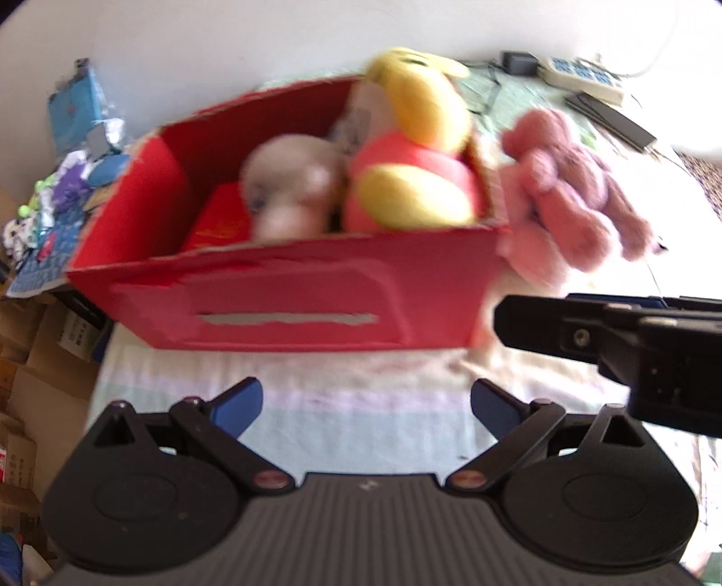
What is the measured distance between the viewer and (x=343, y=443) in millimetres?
216

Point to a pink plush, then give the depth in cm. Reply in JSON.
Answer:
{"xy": [569, 189], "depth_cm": 19.5}

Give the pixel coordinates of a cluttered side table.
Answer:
(54,199)

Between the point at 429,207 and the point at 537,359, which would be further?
the point at 537,359

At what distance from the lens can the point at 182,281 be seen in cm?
16.5

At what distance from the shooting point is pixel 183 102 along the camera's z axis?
1.974 feet

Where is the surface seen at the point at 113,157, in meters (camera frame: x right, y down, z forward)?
(-0.475, -0.260, 0.440)

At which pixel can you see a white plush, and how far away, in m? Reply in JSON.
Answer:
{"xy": [293, 189], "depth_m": 0.195}

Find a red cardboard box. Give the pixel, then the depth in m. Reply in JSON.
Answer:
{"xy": [289, 311], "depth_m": 0.197}

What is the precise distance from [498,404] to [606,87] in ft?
2.003

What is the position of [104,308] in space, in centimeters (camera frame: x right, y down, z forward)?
(-21.5, 0.7, 20.7)

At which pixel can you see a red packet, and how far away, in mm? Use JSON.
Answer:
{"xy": [221, 223], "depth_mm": 283}

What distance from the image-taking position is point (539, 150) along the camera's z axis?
0.213m

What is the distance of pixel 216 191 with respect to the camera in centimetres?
31.0

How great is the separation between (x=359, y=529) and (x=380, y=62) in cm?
22.1

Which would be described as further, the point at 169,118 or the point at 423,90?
the point at 169,118

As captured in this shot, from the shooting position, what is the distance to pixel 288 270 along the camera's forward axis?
0.160m

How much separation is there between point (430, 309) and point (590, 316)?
11.3 centimetres

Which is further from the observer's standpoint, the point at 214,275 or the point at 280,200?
the point at 280,200

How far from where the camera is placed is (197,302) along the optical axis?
190mm

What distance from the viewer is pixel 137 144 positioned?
0.519m

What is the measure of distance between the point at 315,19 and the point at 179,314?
1.958 feet
